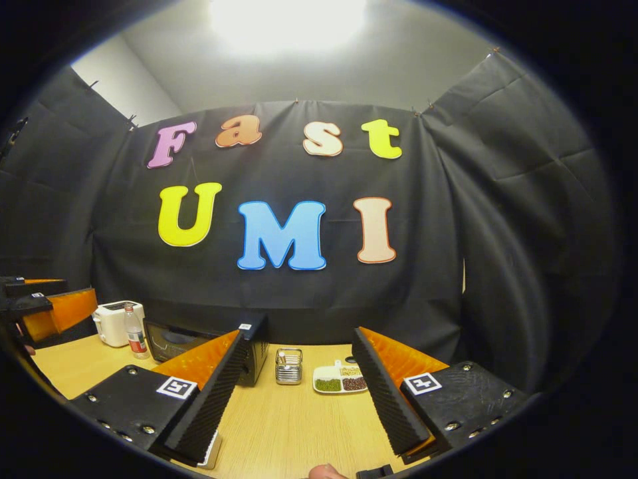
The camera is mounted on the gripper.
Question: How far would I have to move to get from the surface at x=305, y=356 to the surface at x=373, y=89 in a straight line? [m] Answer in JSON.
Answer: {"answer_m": 1.784}

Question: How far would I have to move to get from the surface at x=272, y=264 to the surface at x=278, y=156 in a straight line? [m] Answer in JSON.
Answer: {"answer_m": 0.521}

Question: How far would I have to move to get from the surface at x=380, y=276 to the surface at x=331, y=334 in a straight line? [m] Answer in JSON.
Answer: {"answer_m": 0.311}

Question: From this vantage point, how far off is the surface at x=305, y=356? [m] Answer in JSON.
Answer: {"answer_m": 0.630}

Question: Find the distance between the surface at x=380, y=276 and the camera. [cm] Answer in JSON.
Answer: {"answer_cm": 78.9}

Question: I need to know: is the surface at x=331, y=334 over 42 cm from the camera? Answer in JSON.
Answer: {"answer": true}

